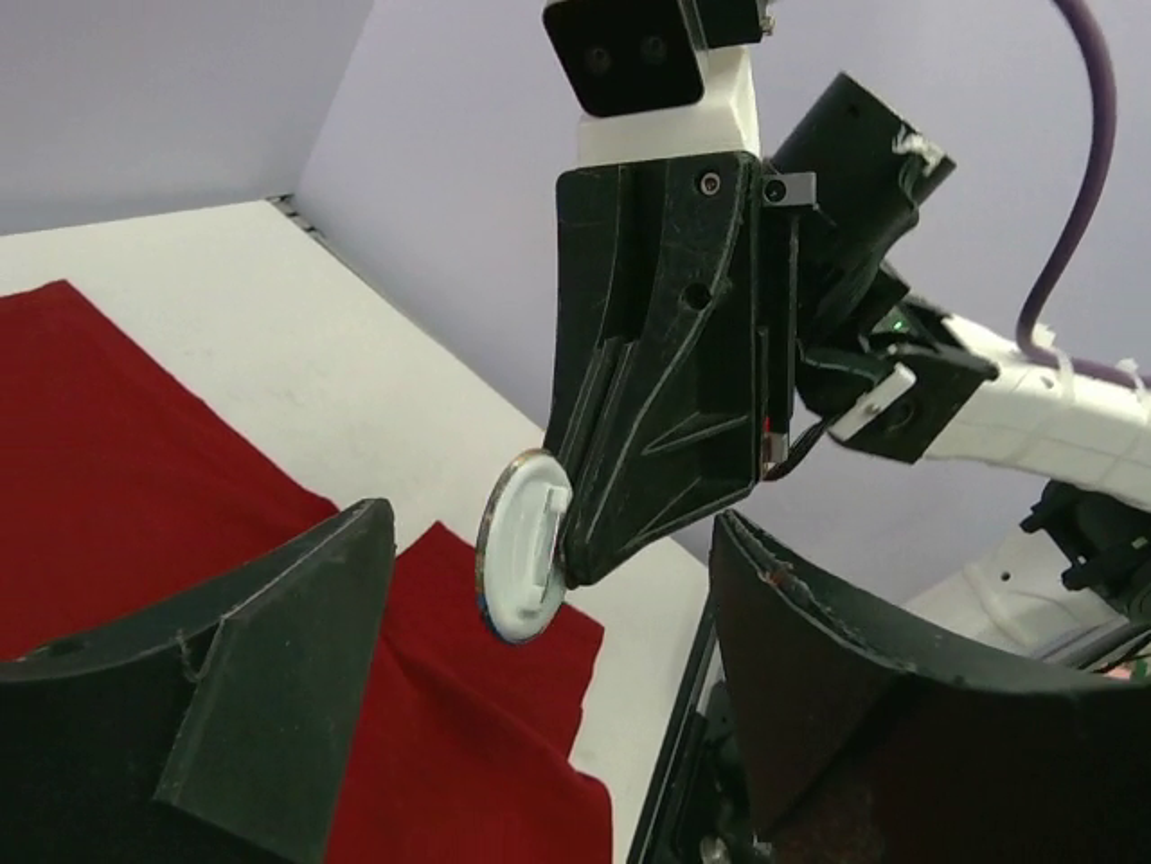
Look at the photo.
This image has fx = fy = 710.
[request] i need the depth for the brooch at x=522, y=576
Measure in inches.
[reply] About 6.1 in
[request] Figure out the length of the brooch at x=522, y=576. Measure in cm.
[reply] About 4.2 cm
